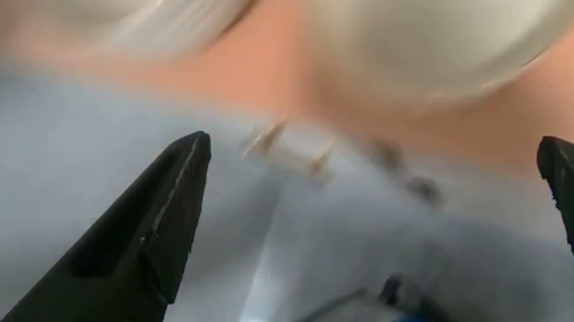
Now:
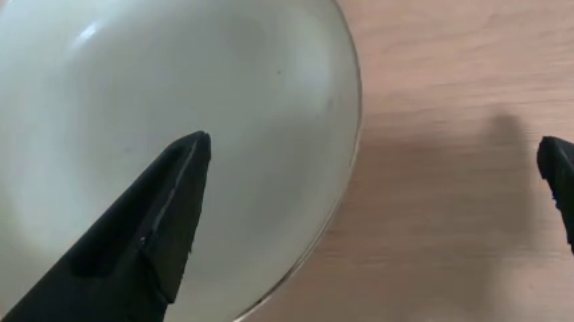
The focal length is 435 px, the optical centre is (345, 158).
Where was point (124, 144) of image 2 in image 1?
[391, 9]
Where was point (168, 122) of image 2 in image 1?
out of view
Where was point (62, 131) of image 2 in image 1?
out of view
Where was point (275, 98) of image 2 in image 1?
out of view
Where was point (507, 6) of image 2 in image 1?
out of view
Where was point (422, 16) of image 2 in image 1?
out of view
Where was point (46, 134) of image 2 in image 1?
out of view
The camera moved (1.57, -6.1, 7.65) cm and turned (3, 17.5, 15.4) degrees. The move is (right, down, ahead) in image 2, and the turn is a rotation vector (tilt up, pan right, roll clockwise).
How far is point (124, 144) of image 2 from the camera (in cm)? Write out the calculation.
In image 1: (391, 9)
Lens distortion: small
Corrected for the turn = (391, 9) rotated by (-3, -17.5, -15.4) degrees = (220, 41)
Parallax in y = 41 - 144 = -103 px
Pixels from centre = 41 - 158 = -117 px
Depth = (focal length * move down - pixels from centre * move ahead) / parallax = (435 * (-6.1) - (-117) * 7.65) / (-103) = (-2653.5 - (-895.05)) / (-103) = -1758.45 / (-103) = 17.1 cm
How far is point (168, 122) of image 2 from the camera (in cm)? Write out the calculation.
In image 1: out of view, so can't triangulate
Depth by eye: about 17.0 cm
